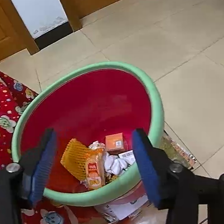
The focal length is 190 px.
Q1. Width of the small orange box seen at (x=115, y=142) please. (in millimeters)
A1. 46 mm

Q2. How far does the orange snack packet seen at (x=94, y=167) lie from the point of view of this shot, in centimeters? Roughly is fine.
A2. 39 cm

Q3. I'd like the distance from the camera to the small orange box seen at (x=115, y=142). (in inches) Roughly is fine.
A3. 17 in

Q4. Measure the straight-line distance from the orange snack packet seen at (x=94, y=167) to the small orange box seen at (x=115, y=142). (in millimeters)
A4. 82 mm

